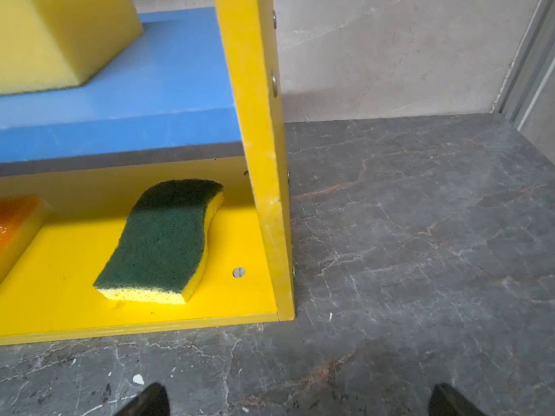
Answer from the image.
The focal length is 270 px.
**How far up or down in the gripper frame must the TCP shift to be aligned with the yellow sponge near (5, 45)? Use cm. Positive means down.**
-10.3

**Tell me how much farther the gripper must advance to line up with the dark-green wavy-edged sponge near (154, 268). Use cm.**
10.6

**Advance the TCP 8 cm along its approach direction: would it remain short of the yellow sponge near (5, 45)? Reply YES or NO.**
NO

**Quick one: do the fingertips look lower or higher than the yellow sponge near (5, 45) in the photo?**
lower

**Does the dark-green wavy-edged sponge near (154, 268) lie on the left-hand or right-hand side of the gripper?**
left

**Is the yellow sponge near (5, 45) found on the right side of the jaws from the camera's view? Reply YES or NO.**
NO

